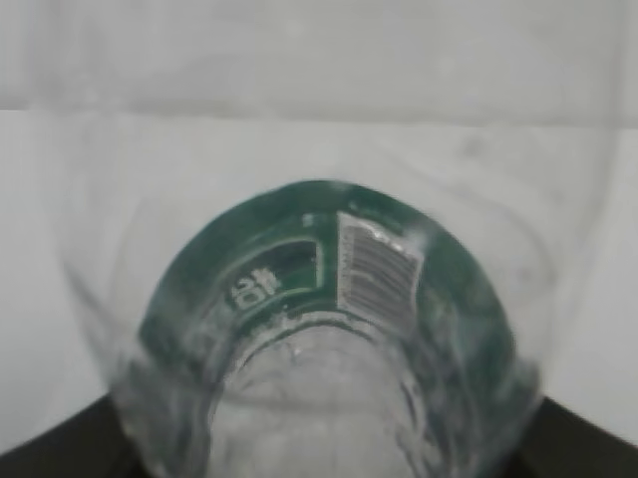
[request] distance camera the spot at (33, 184)
[reply] around 33.6 cm
[request] Tell me the distance between the spot at (15, 387) and the spot at (75, 340).
[reply] around 2.9 cm
[request] Next, the distance between the spot at (67, 350) and the spot at (48, 322).
[reply] around 2.4 cm
